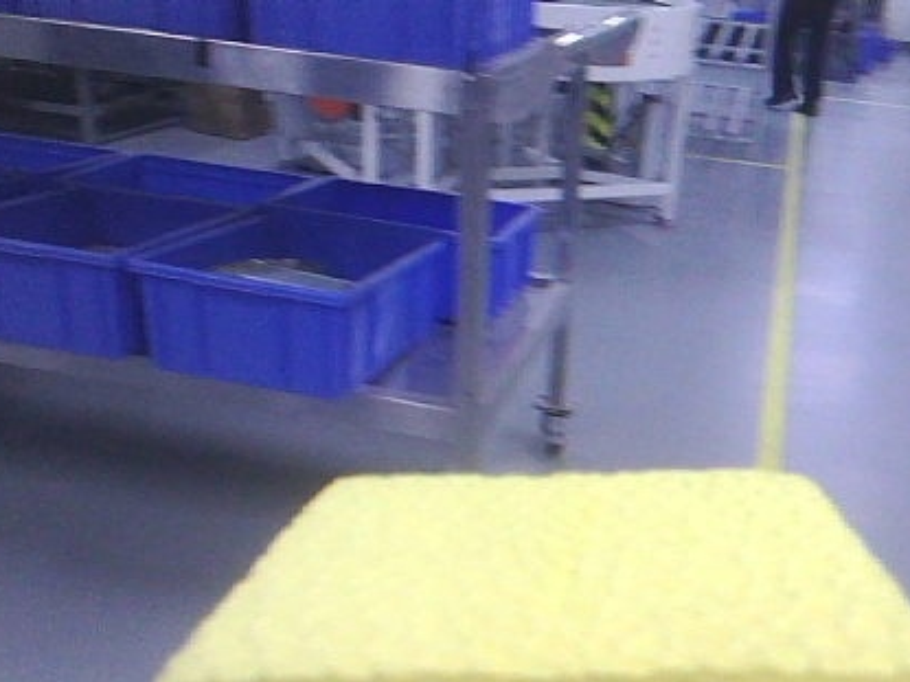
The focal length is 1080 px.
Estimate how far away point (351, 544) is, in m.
0.09
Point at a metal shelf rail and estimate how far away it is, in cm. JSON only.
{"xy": [441, 395], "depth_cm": 170.4}
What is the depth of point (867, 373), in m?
3.01
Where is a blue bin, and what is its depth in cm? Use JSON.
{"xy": [231, 327], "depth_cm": 160.0}
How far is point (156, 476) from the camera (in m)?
2.18
